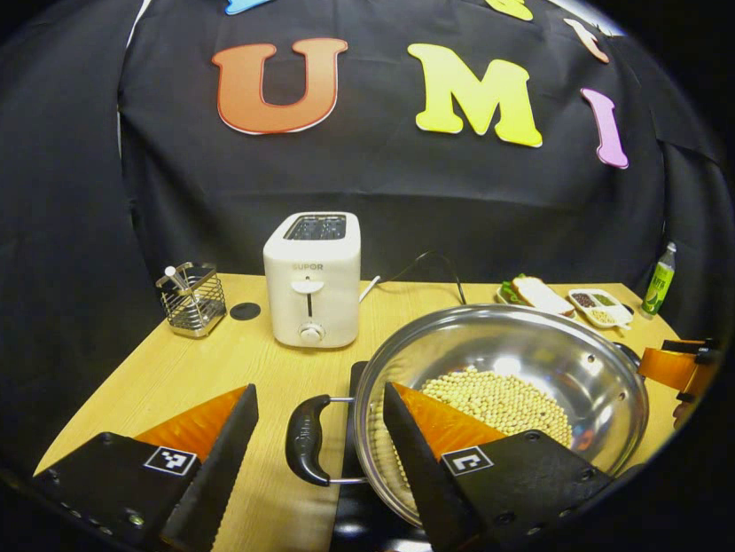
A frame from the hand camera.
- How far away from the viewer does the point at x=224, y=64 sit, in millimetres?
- 405 millimetres
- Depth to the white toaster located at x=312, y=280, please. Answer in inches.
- 12.2 inches
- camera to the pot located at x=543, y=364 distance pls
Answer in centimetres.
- 26.1 centimetres
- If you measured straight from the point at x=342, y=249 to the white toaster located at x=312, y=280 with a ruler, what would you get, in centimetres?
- 5.2 centimetres
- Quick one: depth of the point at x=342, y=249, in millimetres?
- 311 millimetres
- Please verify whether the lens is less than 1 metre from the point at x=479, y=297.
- yep
